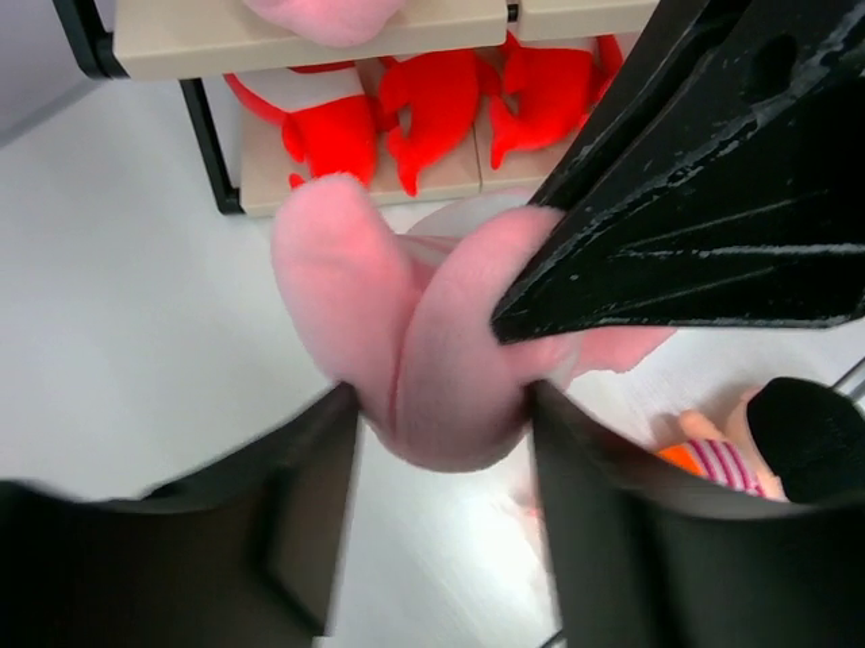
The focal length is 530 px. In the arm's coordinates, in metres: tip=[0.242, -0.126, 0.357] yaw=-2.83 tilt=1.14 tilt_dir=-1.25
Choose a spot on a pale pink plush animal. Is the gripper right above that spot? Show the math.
Pale pink plush animal: at (388, 309)
Spot straight below the gripper: (442, 392)
Error right in the image ≈ -0.014 m
Error up in the image ≈ 0.018 m
Image right, in the arm's axes = (cos(yaw), sin(yaw)) = (cos(-2.83), sin(-2.83)) = (-0.952, -0.307)
Image up, in the arm's axes = (-sin(yaw), cos(yaw)) = (0.307, -0.952)
Move = error right * image right + error up * image up = -0.014 * (-0.952, -0.307) + 0.018 * (0.307, -0.952) = (0.019, -0.013) m
Target = tip + move = (0.242, -0.126) + (0.019, -0.013) = (0.261, -0.139) m
Distance to move = sqrt(0.019^2 + (-0.013)^2) = 0.023 m
Lined up (within 0.02 m)? 0.023 >= 0.02, so no
